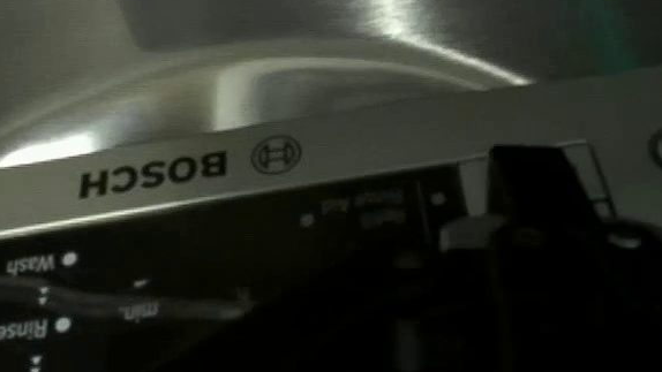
In this image, the depth of the spot at (397, 336) is roughly 11.8 cm.
The spot at (369, 157) and the spot at (54, 126) differ in depth, and the closer of them is the spot at (369, 157).
Looking through the camera, the spot at (390, 74) is about 23.1 cm away.
The spot at (150, 90) lies at roughly 24.0 cm from the camera.
Of the spot at (44, 131) and the spot at (593, 161), the camera is closer to the spot at (593, 161).
As the crow flies, the spot at (397, 336) to the spot at (44, 131) is 14.5 cm.
